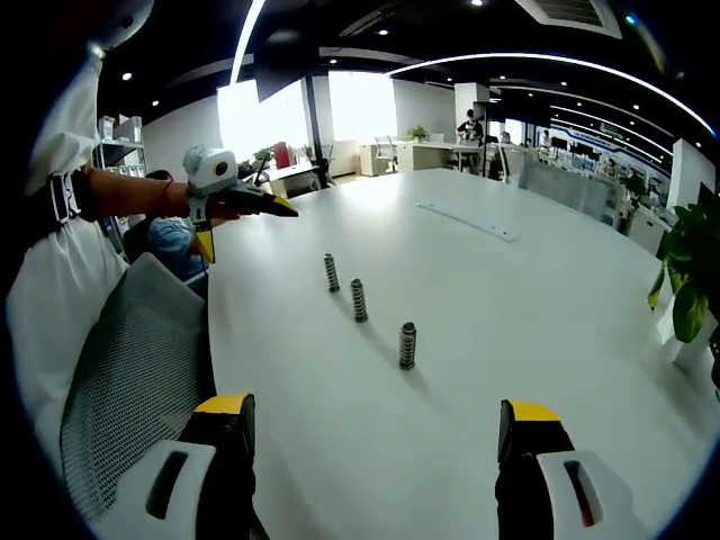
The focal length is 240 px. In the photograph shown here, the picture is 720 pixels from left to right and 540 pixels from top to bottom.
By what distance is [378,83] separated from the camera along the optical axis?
3.714 m

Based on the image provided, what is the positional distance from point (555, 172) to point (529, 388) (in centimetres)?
102.0

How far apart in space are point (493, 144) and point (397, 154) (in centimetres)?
176.0

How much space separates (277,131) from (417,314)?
14.649 feet

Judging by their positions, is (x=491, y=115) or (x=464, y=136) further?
(x=464, y=136)

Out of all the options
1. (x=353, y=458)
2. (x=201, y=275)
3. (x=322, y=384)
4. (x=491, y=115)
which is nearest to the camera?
(x=353, y=458)

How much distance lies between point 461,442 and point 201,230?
1.273 ft

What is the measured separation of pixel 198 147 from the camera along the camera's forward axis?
237 mm

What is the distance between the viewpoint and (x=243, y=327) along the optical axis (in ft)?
0.975

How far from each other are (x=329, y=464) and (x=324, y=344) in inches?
5.45

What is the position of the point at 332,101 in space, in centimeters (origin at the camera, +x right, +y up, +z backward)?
(-74.0, 362.0, -358.4)

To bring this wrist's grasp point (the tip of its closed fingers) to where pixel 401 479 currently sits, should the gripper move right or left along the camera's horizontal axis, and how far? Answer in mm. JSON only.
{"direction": "right", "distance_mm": 21}

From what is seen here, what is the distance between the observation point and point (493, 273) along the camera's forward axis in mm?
355

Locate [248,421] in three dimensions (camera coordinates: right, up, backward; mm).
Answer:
(-42, -46, -65)

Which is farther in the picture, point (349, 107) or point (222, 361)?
point (349, 107)

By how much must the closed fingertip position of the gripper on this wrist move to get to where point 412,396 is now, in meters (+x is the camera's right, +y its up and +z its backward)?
(0.036, -0.042, -0.083)

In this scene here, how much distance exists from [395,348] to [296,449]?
15.0 centimetres

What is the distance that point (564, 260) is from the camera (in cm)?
37.6

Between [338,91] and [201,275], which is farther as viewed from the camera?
[338,91]

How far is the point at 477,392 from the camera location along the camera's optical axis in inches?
7.96

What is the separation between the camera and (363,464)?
15.8 centimetres

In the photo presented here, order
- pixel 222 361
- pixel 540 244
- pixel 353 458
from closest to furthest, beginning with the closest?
pixel 353 458 < pixel 222 361 < pixel 540 244

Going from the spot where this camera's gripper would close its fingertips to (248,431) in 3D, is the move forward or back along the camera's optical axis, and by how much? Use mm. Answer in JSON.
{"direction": "back", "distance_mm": 65}

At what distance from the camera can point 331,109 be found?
12.056 ft

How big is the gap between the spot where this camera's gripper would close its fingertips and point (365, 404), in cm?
9.5

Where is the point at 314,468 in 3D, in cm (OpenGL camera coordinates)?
(-4.7, -15.3, -15.5)

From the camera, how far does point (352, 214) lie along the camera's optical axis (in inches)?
24.10
